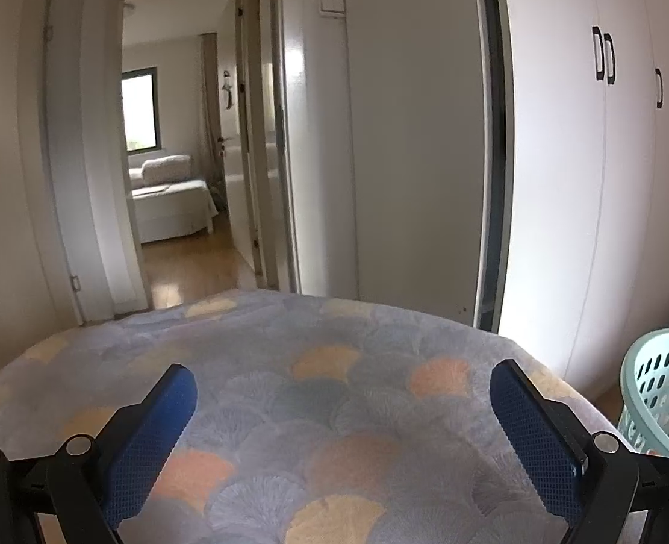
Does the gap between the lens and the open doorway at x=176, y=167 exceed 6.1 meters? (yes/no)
No.
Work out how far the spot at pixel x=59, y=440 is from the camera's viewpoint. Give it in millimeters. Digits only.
203
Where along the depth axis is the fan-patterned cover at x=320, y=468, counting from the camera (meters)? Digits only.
0.205
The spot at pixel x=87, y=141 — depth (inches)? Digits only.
67.3
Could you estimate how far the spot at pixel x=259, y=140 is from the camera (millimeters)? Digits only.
2044
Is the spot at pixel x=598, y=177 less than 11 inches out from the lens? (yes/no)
No.
